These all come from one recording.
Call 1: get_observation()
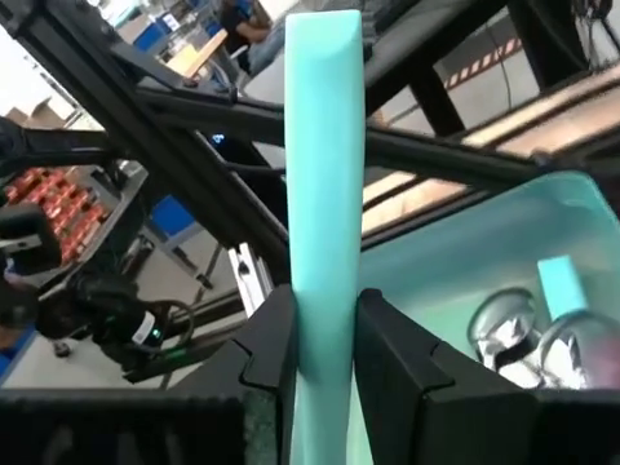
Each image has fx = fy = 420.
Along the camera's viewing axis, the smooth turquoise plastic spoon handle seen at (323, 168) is 3.4 inches out.
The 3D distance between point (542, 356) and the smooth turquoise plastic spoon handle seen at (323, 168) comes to 7.7 inches.
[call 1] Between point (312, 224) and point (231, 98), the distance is 7.3 inches.
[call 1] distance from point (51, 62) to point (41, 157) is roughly 10.5 inches
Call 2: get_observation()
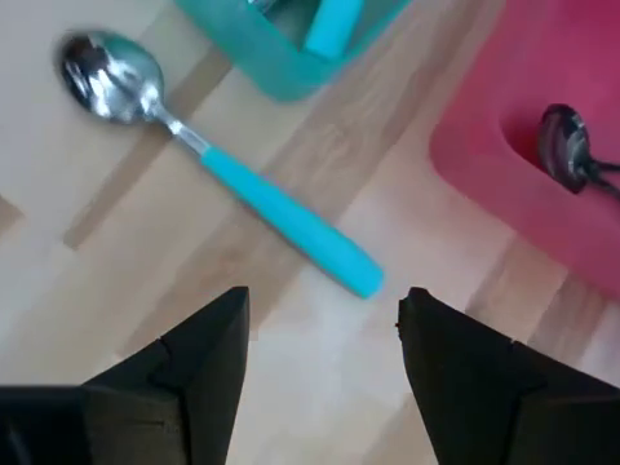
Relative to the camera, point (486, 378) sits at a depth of 2.7 inches.
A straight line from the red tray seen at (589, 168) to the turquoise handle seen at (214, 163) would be 8.3 inches long.
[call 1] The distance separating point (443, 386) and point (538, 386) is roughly 7.4 inches.
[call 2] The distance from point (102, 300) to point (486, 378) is 6.8 inches.
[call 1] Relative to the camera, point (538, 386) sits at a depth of 8.5 inches.
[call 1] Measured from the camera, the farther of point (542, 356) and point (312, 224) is point (542, 356).
